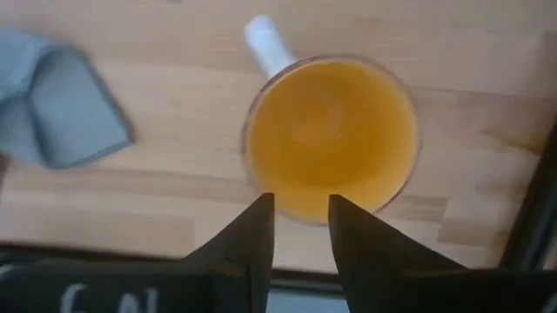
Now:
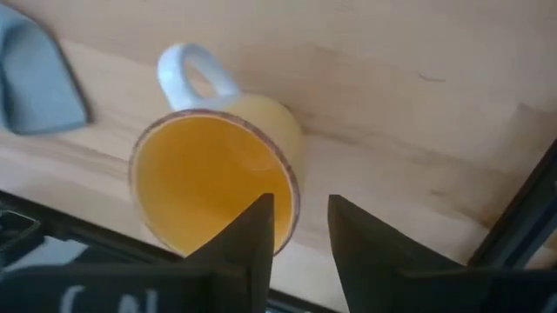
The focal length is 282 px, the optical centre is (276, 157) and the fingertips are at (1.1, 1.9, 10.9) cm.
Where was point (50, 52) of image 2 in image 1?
[84, 74]
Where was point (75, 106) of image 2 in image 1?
[114, 126]
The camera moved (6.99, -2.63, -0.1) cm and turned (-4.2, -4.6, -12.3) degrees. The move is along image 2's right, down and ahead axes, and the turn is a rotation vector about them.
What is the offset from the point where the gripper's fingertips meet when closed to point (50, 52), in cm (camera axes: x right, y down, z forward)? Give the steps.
In image 1: (84, 74)
Lens distortion: small
Without the rotation = (84, 74) rotated by (4.2, 4.6, 12.3) degrees = (134, 19)
Parallax in x = 134 − 50 = 84 px
Pixels from centre = 134 − 276 = -142 px
Depth = (focal length × move right − pixels from centre × move ahead) ÷ parallax = (282 × 6.99 − (-142) × (-0.1)) ÷ 84 = (1971.18 − 14.2) ÷ 84 = 1956.98 ÷ 84 = 23.3 cm
Right of the camera ≈ -18.9 cm
Down from the camera ≈ -8.8 cm
From the fingertips = (right, down, depth) − fingertips = (-18.9, -8.8, 23.3) − (1.1, 1.9, 10.9) = (-20.0, -10.7, 12.4) cm
Would closing now pinch that exact spot? no
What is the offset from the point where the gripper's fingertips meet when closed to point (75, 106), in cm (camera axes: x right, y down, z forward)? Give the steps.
In image 1: (114, 126)
Lens distortion: small
Without the rotation = (114, 126) rotated by (4.2, 4.6, 12.3) degrees = (153, 76)
Parallax in x = 153 − 75 = 78 px
Pixels from centre = 153 − 276 = -123 px
Depth = (focal length × move right − pixels from centre × move ahead) ÷ parallax = (282 × 6.99 − (-123) × (-0.1)) ÷ 78 = (1971.18 − 12.3) ÷ 78 = 1958.88 ÷ 78 = 25.1 cm
Right of the camera ≈ -18.2 cm
Down from the camera ≈ -4.6 cm
From the fingertips = (right, down, depth) − fingertips = (-18.2, -4.6, 25.1) − (1.1, 1.9, 10.9) = (-19.3, -6.5, 14.2) cm
Would closing now pinch that exact spot? no
